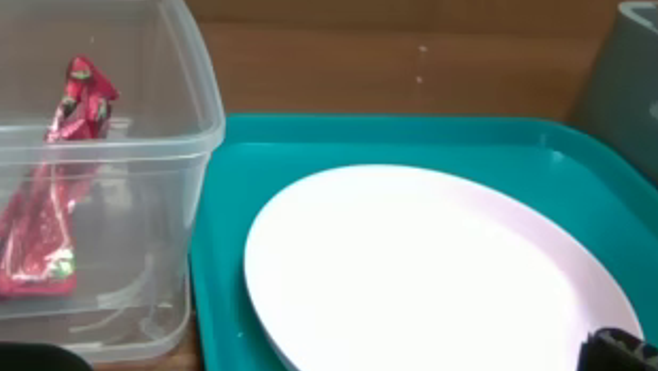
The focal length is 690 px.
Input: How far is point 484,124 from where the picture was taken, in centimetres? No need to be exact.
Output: 50 centimetres.
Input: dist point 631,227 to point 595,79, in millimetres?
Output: 123 millimetres.
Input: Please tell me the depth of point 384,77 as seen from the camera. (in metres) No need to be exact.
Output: 0.58 metres.
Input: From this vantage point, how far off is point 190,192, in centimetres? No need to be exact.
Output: 27 centimetres.
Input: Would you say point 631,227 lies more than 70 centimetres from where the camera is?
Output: No.
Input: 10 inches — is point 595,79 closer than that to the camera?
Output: No.
